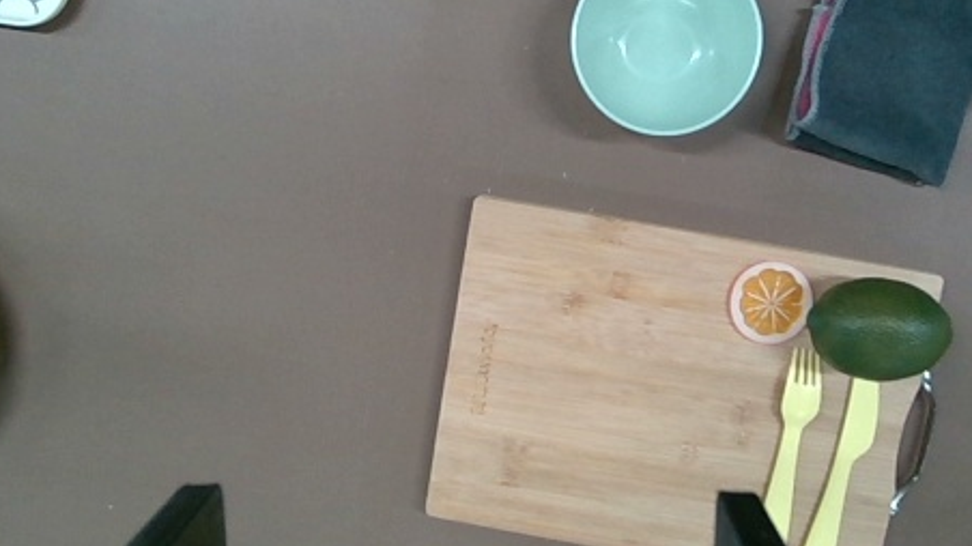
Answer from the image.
the cutting board located at (579, 407) depth along approach from fingertips: 41.2 cm
the cutting board located at (579, 407) offset from gripper (L/R): Right by 4.8 cm
